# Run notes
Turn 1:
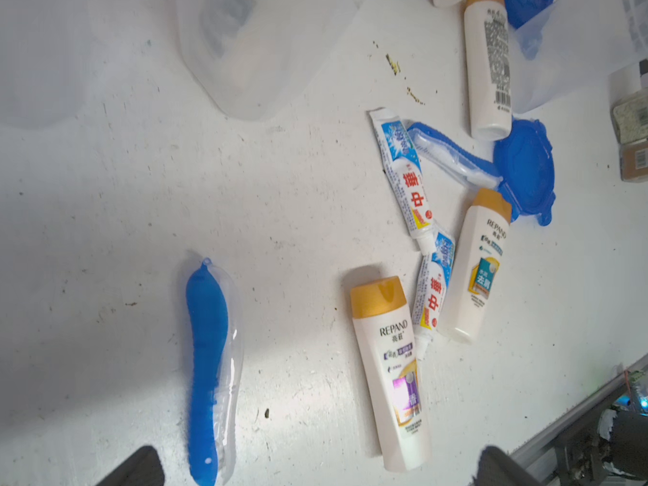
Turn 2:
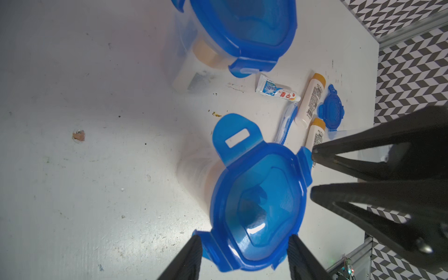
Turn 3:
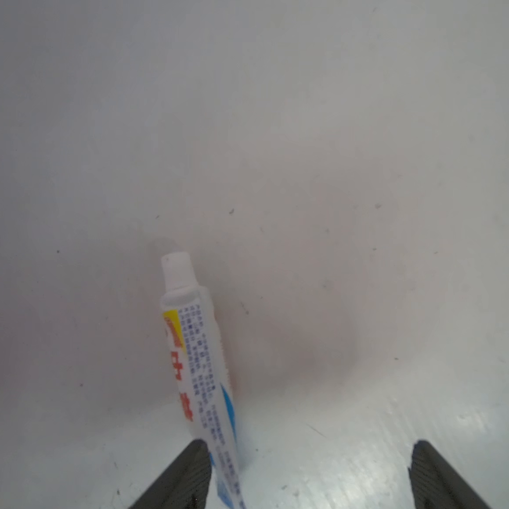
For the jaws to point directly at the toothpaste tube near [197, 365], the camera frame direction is up.
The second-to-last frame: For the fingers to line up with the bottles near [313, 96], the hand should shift 16.1 centimeters right.
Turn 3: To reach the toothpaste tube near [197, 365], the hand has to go left.
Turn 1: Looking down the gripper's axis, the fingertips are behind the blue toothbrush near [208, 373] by 6.6 centimeters.
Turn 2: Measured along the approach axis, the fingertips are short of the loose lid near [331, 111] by 34.4 centimeters.
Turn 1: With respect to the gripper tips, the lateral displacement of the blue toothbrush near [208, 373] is 5.0 centimeters left.
